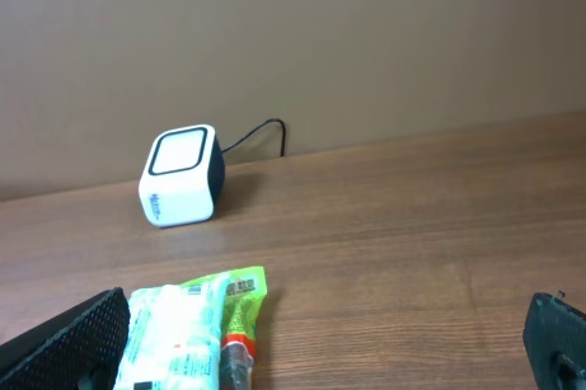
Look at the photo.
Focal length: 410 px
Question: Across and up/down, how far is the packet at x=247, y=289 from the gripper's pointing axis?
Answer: 7 centimetres left, then 17 centimetres down

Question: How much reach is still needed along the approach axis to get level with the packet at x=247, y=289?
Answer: around 20 centimetres

